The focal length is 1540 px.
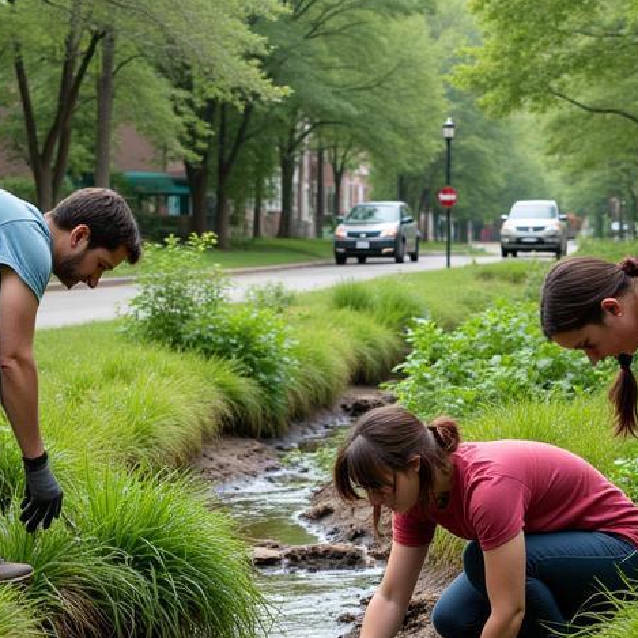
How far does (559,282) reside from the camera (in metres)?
4.95

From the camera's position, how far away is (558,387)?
1112 centimetres

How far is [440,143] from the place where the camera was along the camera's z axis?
59584mm

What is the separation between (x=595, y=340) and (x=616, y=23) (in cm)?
3654

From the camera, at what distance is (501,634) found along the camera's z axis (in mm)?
5392

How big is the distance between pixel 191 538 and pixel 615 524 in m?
1.67

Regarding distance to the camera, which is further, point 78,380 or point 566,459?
point 78,380

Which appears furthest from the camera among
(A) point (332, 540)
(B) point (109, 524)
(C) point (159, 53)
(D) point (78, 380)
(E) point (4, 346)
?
(C) point (159, 53)

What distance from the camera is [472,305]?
2313 centimetres

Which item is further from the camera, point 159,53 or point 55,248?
point 159,53

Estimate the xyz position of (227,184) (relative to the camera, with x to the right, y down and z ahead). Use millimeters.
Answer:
(-2848, -4178, 48760)

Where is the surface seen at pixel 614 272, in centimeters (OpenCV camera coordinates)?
(95, -15, 499)

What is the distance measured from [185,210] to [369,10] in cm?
1500

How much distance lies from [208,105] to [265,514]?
3823 cm

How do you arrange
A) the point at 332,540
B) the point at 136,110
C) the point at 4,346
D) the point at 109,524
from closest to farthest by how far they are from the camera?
the point at 4,346
the point at 109,524
the point at 332,540
the point at 136,110

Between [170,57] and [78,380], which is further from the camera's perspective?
[170,57]

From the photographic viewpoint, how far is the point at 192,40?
27.9 meters

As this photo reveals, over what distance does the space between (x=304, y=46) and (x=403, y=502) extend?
4229 cm

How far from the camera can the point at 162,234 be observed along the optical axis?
4796cm

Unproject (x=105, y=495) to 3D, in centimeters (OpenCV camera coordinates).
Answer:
(-85, 70, 609)

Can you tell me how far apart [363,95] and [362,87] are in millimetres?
358

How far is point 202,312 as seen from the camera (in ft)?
46.7

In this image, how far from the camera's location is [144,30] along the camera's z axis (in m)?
27.9
